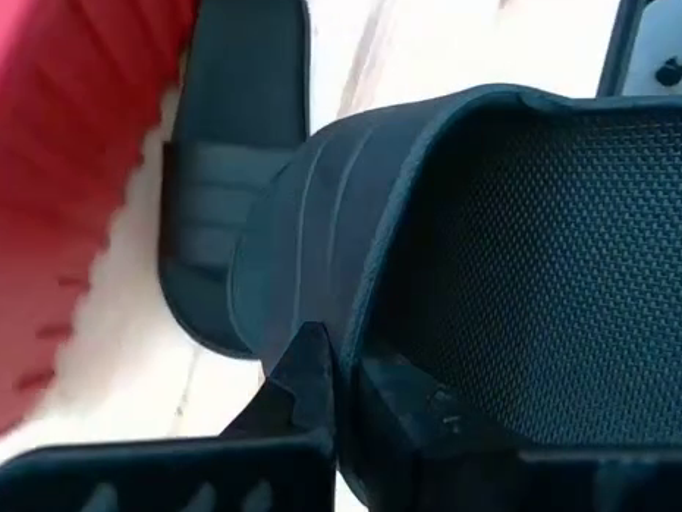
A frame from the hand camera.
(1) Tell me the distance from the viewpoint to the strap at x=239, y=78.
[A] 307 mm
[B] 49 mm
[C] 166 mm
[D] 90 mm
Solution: [A] 307 mm
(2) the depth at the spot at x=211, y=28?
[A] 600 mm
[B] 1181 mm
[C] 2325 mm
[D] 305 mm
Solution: [D] 305 mm
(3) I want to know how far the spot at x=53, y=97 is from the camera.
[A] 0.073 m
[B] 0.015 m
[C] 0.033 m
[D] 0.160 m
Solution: [D] 0.160 m
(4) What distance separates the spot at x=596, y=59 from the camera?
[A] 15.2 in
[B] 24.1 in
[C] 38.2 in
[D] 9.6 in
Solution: [A] 15.2 in
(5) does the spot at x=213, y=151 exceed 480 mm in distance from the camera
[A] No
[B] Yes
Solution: [A] No
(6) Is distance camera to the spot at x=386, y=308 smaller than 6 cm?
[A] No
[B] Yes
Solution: [A] No
